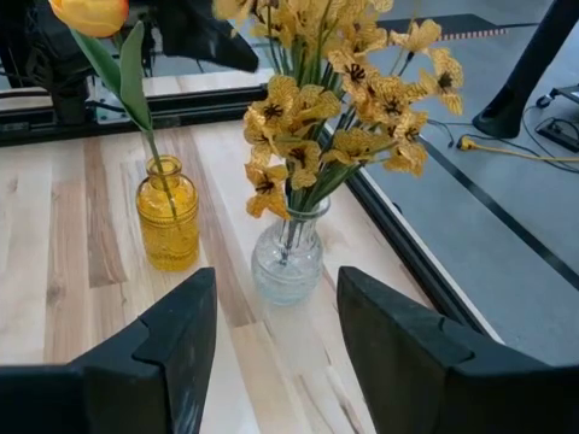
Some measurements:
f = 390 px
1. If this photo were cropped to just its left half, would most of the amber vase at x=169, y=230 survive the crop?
yes
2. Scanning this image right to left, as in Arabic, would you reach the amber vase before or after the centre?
after
